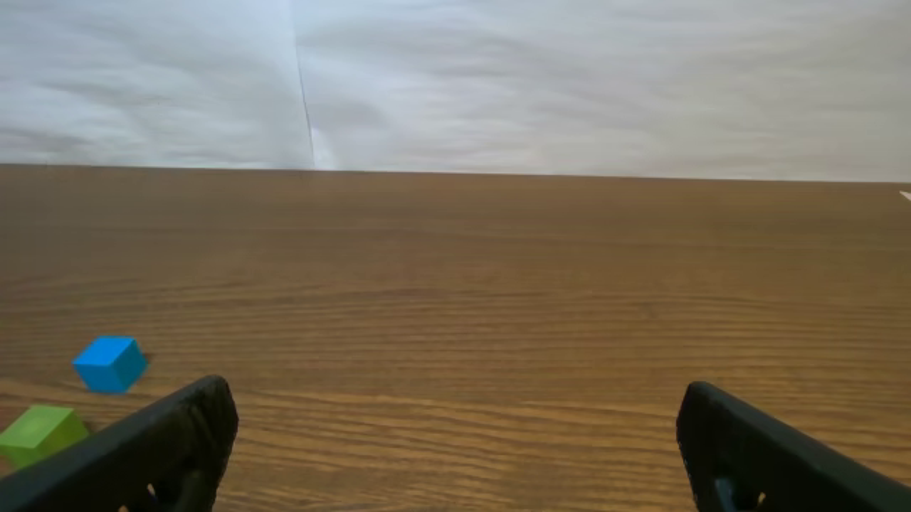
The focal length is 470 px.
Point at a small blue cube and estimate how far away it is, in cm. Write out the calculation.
Pixel: (108, 363)
Endpoints: (88, 387), (134, 342)
Span in pixels = sqrt((134 - 88)^2 + (387 - 342)^2) = 64 px
True span: about 4.1 cm
Distance = focal length * true span / span in pixels = 470 * 4.1 / 64 = 30.1 cm
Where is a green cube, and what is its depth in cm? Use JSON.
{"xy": [49, 428], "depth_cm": 26.1}
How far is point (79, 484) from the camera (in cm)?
6.3
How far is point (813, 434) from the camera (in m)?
0.288
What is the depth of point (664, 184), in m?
0.607
